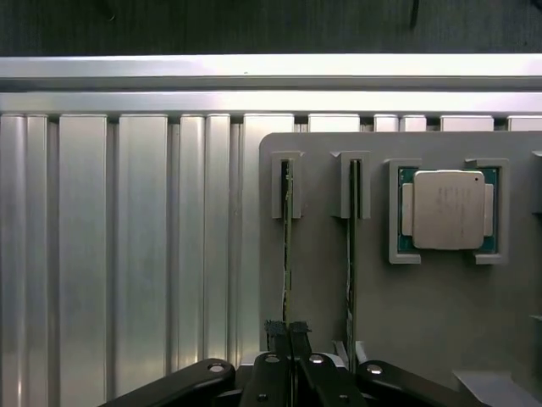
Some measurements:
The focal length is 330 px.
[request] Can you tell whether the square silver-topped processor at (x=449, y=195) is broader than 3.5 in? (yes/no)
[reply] no
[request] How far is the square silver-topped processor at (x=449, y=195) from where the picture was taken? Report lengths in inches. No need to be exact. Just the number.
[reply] 7
